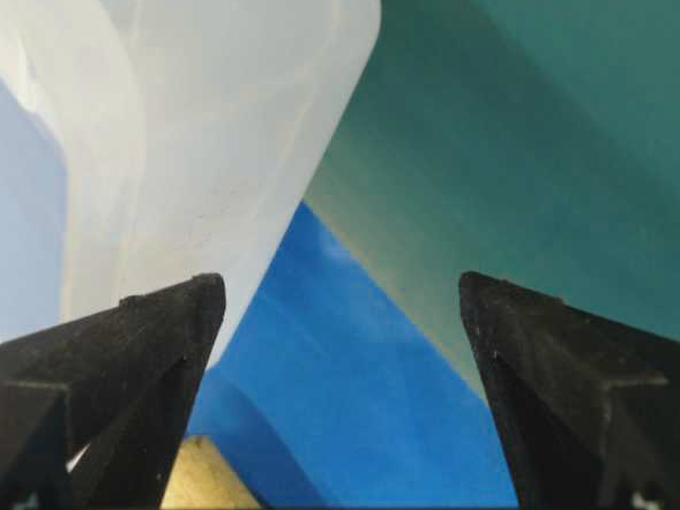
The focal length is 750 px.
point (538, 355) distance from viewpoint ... 11 centimeters
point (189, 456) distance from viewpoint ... 30 centimeters
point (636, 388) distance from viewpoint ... 9 centimeters
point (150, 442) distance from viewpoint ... 12 centimeters
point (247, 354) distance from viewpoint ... 33 centimeters
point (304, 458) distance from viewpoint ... 32 centimeters
